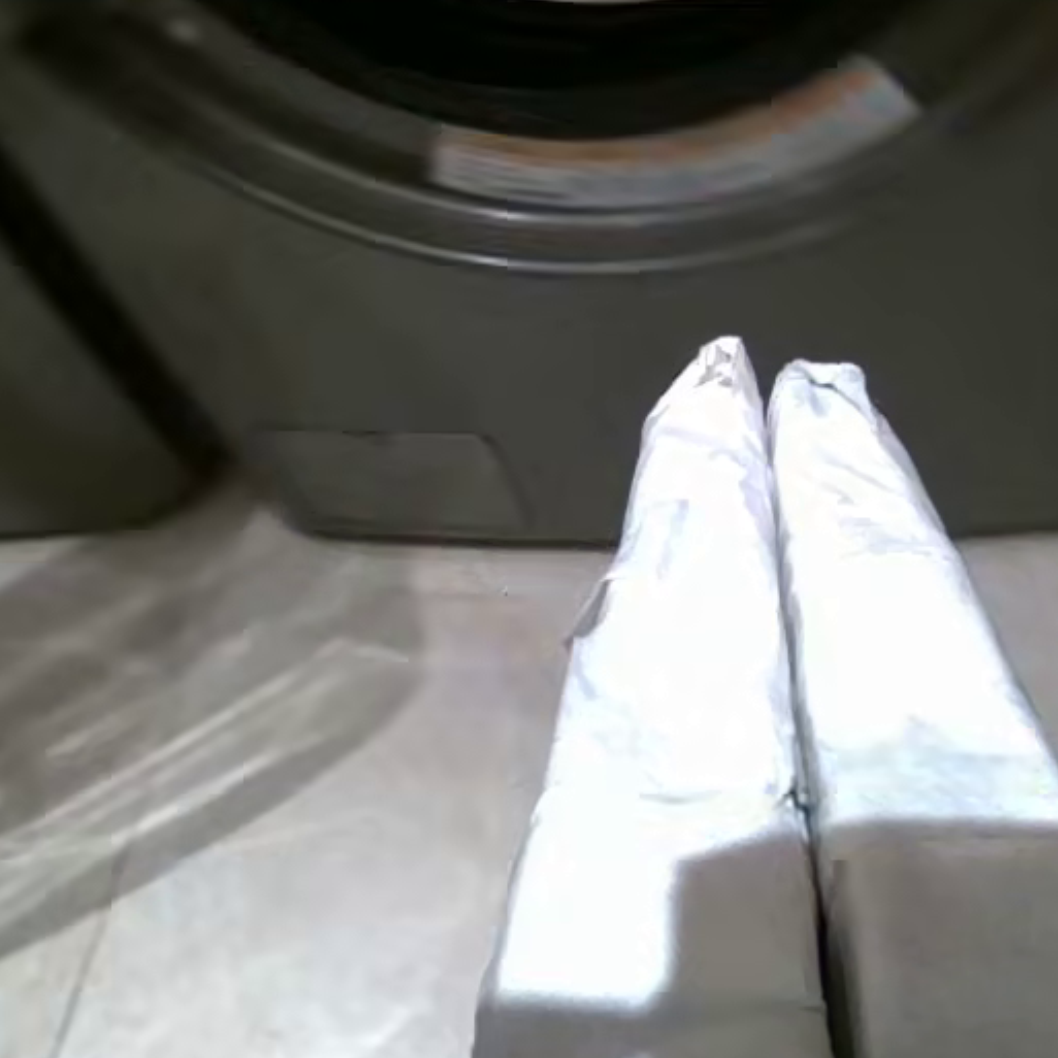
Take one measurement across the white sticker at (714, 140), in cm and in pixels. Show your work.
Actual size ≈ 24.2 cm
Edges: (444, 187), (917, 105)
Size in pixels = sqrt((917 - 444)^2 + (187 - 105)^2) = 480 px
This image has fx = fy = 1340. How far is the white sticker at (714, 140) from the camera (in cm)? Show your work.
Distance = focal length * actual size / size in pixels = 1340 * 24.2 / 480 = 67.6 cm
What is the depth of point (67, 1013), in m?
0.834
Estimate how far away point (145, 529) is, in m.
1.036
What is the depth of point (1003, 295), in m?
0.693
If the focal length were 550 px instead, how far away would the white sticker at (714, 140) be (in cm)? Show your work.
Distance = focal length * actual size / size in pixels = 550 * 24.2 / 480 = 27.7 cm
